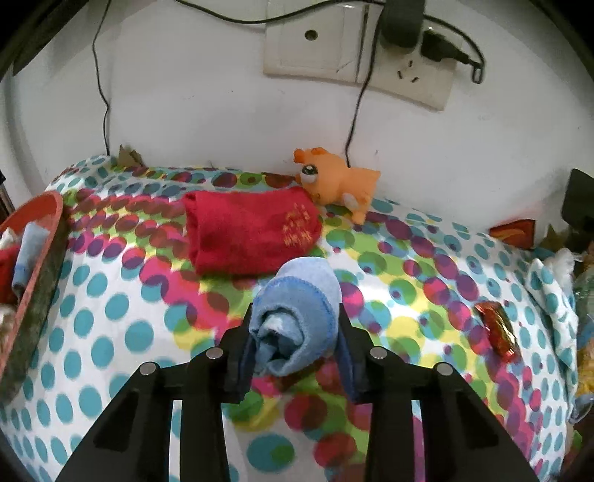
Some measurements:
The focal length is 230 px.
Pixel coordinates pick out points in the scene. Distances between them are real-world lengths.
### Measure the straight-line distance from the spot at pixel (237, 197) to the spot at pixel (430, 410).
14.6 cm

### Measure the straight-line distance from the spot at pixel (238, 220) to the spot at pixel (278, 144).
12.9 cm

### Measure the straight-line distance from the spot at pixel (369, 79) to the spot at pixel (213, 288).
20.6 cm

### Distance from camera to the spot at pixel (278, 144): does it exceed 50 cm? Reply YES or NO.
NO

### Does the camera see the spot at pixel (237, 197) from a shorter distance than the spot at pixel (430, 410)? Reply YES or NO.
NO

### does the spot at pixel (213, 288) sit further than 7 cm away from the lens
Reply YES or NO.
YES

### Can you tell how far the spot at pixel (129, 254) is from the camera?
15.7 cm

